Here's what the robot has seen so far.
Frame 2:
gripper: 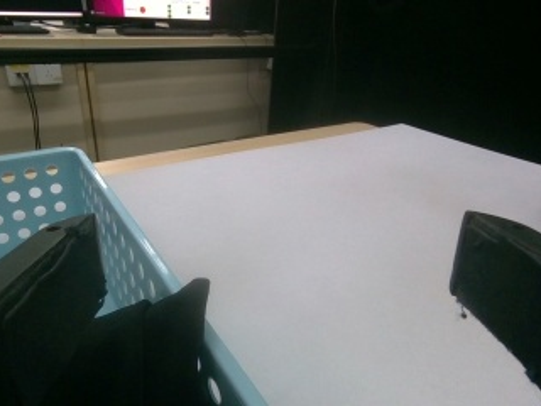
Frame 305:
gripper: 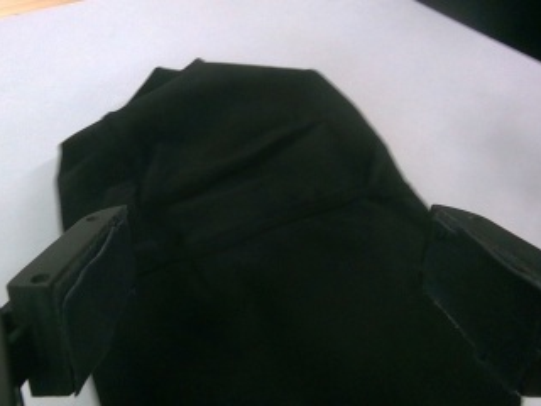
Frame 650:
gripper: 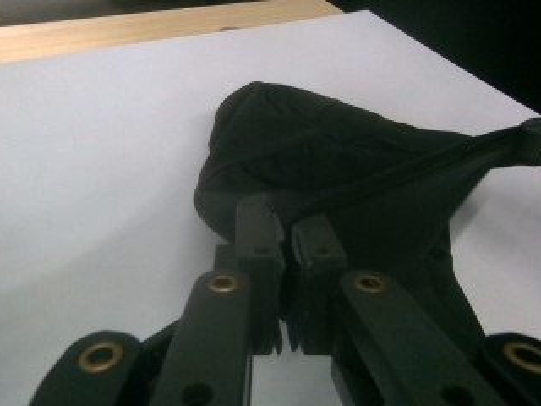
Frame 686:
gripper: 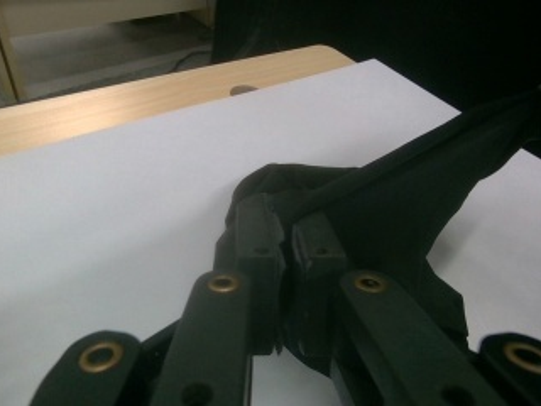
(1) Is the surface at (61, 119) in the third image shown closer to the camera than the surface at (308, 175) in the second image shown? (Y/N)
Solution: N
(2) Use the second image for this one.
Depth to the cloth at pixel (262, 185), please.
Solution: 8.2 inches
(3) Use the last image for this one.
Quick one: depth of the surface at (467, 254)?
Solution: 13.8 inches
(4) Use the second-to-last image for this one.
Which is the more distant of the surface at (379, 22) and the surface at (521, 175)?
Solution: the surface at (379, 22)
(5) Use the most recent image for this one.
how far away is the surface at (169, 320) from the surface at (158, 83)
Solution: 13.0 inches
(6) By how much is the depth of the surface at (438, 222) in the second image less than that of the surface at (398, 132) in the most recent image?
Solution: 14.7 inches
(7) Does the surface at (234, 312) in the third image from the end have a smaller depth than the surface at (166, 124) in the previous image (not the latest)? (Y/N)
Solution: Y
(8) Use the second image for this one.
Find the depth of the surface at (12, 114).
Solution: 8.3 inches
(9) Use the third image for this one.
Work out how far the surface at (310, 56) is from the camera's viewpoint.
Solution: 17.3 inches
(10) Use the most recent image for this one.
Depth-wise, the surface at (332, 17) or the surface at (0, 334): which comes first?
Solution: the surface at (0, 334)
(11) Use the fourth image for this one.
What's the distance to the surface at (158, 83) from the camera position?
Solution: 18.2 inches
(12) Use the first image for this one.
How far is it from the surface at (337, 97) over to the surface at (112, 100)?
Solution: 35.6 inches
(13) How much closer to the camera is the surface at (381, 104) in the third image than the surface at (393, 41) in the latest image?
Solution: 20.1 inches
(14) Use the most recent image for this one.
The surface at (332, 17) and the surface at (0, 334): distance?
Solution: 44.7 inches
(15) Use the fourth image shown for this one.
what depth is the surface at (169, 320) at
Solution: 9.5 inches
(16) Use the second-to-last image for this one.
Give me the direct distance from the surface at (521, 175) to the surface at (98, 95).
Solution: 16.2 inches
